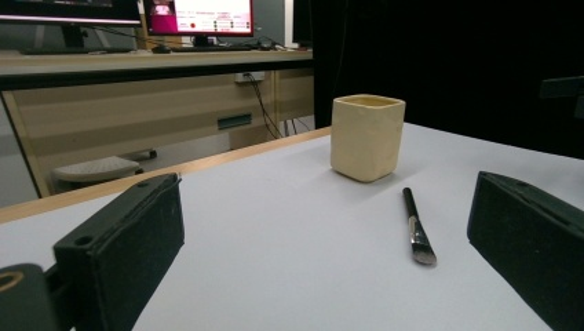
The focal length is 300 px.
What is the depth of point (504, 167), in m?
0.48
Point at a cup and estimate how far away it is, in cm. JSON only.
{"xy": [368, 113], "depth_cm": 38.1}
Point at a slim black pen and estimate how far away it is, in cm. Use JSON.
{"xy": [424, 255], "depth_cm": 27.1}
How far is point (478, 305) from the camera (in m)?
0.23
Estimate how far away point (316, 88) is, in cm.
163.0
